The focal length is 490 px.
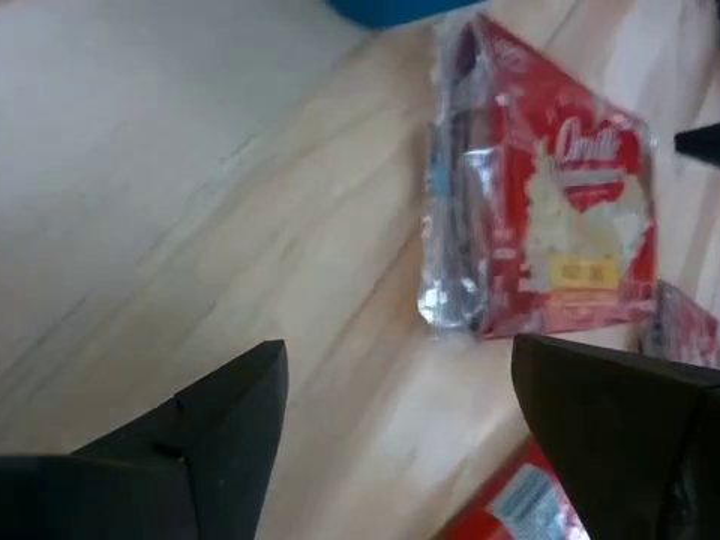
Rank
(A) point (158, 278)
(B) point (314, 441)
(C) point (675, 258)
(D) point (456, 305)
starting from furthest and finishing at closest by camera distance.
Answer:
1. (C) point (675, 258)
2. (D) point (456, 305)
3. (B) point (314, 441)
4. (A) point (158, 278)

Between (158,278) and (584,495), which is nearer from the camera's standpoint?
(584,495)

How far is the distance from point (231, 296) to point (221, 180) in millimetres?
27

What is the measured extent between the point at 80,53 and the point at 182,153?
0.03 m

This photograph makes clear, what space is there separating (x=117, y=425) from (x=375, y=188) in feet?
0.31

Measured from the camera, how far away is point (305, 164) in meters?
0.13

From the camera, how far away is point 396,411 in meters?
0.15

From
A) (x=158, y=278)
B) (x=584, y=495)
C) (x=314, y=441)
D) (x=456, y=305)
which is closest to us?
(x=584, y=495)

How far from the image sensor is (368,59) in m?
0.15

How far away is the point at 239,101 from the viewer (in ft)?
0.38

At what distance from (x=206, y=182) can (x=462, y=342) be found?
0.11 metres

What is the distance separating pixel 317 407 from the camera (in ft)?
0.42

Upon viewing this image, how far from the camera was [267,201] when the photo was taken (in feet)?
0.40

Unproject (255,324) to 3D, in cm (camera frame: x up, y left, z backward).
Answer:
(-1.3, 2.5, -11.6)

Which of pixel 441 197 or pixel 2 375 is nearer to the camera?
pixel 2 375

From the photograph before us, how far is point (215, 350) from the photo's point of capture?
108 millimetres

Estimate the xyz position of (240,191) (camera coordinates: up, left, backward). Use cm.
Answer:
(1.9, 2.8, -11.5)

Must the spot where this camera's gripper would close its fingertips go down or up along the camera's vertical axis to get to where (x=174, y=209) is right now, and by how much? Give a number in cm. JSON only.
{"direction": "up", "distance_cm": 3.3}

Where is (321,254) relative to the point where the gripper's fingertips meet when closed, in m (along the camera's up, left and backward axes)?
(0.024, 0.019, -0.023)

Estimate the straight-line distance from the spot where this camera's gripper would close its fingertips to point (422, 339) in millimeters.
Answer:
54

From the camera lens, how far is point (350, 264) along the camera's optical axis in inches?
5.52

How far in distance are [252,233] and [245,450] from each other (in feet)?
0.17

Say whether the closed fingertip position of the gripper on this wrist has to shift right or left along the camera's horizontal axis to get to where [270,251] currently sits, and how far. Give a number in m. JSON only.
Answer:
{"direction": "left", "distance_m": 0.031}

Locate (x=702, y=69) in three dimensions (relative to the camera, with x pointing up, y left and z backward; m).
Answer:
(0.183, -0.313, -0.445)

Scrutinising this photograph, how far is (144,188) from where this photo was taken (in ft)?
0.32

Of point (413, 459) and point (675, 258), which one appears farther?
point (675, 258)

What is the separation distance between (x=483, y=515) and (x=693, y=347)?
0.25 metres
